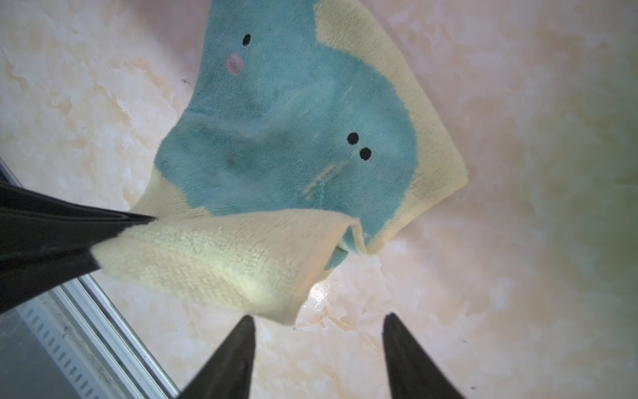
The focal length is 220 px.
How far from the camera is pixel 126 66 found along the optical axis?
0.216 meters

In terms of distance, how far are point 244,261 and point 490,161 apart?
0.590ft

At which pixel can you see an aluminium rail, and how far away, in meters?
(114,328), 0.262 meters

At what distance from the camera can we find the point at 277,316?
8.4 centimetres

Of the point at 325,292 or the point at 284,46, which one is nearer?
the point at 284,46

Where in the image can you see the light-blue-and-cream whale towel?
[282,131]

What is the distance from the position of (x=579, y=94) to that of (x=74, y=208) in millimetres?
297

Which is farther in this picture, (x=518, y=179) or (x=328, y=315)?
(x=328, y=315)

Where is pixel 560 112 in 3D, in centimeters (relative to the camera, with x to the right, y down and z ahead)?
(16.5, -5.5, 15.2)

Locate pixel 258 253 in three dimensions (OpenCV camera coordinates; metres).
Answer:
(-0.022, 0.019, 0.084)

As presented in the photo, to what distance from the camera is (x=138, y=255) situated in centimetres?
8.8

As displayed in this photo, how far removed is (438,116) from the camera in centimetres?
16.5

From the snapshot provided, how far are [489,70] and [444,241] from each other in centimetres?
11.9

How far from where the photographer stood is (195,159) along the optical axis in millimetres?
157

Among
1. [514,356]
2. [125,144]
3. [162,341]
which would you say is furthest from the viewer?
[162,341]

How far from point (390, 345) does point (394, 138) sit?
0.130m

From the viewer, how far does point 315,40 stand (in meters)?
0.169

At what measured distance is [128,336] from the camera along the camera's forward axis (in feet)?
0.852

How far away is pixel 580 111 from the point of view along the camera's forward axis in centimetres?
14.9
